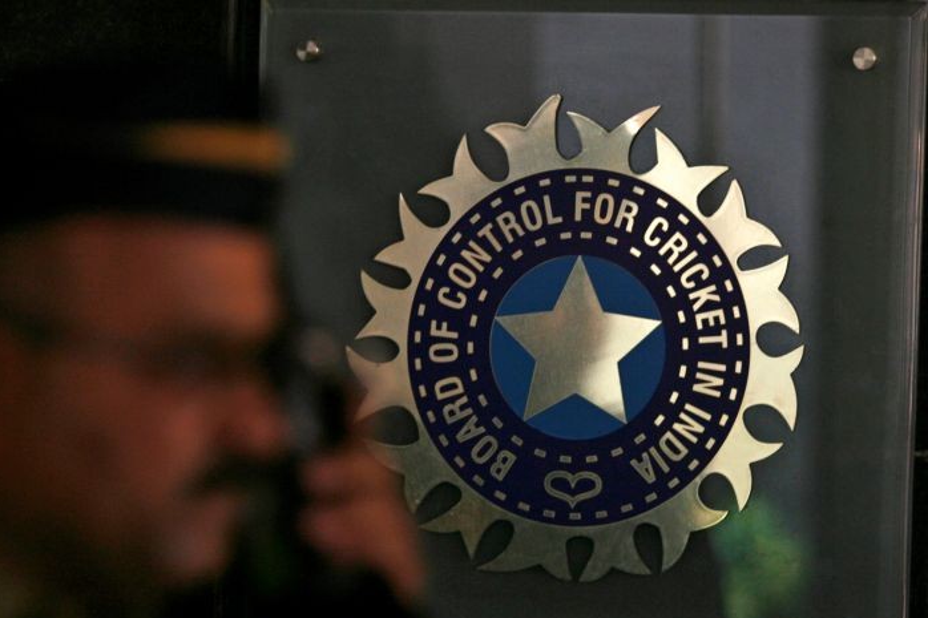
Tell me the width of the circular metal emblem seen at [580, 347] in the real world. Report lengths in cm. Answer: 39.5 cm.
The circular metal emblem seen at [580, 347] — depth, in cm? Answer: 162.1 cm.
